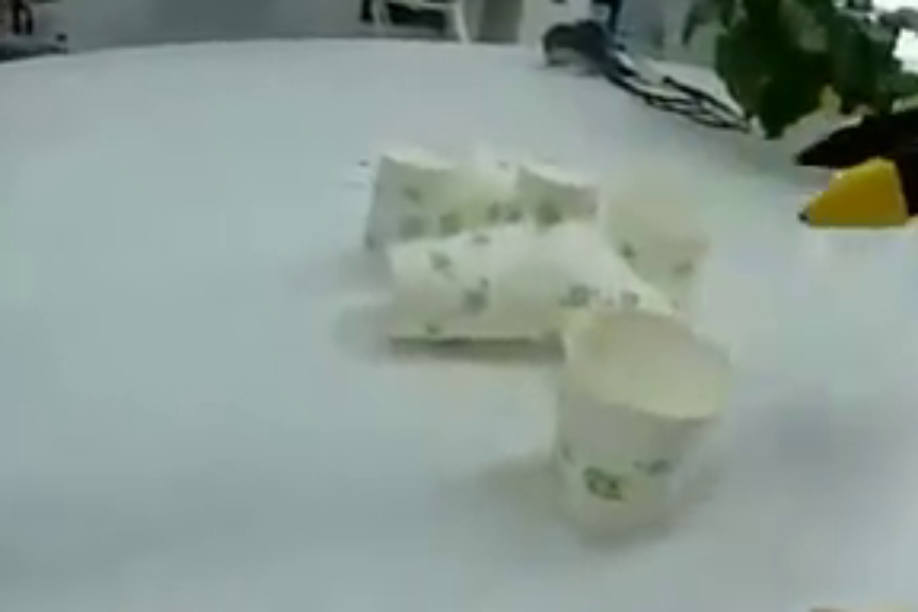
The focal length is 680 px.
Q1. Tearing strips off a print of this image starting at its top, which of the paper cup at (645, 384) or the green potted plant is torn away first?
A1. the green potted plant

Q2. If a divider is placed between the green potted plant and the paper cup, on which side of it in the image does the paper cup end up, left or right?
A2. left

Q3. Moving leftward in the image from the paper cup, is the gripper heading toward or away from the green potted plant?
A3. away from

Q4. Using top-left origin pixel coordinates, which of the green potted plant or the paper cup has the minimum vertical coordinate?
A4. the green potted plant

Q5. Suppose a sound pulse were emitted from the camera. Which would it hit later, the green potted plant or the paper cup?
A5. the green potted plant

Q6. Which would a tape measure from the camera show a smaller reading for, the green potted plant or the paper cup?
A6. the paper cup

